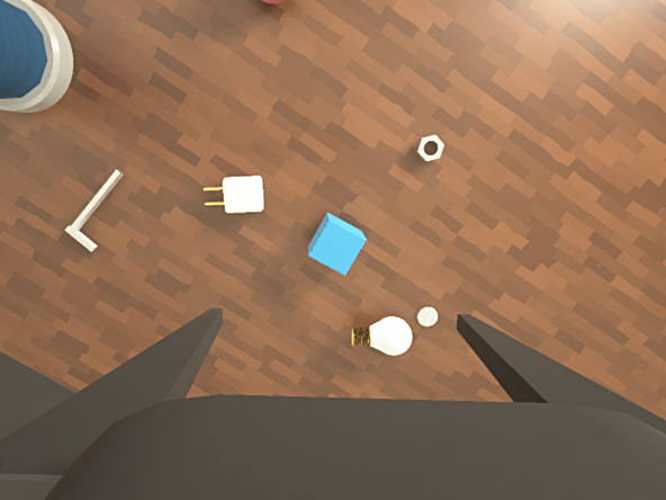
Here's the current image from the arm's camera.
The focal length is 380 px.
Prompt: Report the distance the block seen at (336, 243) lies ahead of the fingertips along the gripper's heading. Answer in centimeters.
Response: 18.7 cm

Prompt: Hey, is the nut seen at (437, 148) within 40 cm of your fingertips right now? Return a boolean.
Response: True

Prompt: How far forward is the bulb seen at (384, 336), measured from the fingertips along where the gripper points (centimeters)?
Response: 19.4 cm

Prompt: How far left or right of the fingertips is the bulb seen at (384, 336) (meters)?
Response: 0.055 m right

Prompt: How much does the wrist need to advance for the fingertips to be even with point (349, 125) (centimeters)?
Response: 22.1 cm

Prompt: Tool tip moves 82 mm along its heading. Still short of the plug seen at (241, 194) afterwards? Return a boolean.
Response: True

